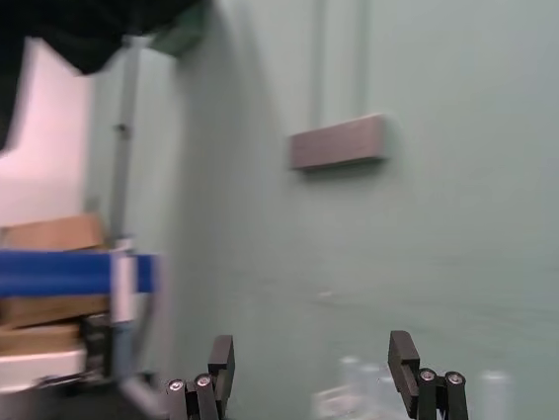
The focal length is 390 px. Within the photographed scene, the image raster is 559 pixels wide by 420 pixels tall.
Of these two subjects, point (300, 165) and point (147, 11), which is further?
point (147, 11)

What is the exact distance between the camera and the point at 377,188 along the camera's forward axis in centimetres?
79.7

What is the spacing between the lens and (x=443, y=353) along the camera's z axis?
0.662 metres

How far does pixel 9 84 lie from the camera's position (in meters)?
1.171

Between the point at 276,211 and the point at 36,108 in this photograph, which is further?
the point at 36,108

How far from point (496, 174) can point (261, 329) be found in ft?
2.271

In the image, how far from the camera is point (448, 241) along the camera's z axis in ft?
2.210

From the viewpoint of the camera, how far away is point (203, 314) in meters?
1.268

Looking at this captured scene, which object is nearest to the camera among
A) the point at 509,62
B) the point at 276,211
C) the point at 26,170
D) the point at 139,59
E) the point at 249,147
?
the point at 509,62

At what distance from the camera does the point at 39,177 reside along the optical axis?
2.369 m

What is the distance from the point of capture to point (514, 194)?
60.0 centimetres

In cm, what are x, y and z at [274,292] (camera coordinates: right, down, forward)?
(-1.4, 21.4, 101.5)

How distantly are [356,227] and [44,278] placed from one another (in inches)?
22.61

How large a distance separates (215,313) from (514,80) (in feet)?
3.248

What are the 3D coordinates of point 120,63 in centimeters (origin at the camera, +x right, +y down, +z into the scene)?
(-88.2, -81.5, 217.5)

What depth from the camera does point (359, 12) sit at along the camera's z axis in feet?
2.864

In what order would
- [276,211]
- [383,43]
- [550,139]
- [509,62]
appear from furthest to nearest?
1. [276,211]
2. [383,43]
3. [509,62]
4. [550,139]

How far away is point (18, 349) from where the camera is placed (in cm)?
154.2

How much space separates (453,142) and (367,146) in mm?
163

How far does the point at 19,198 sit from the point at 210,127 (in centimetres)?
163.2

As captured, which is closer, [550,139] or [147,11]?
[550,139]

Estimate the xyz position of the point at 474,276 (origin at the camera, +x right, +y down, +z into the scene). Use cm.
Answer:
(32.3, 11.0, 63.4)

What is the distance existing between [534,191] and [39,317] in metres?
1.865
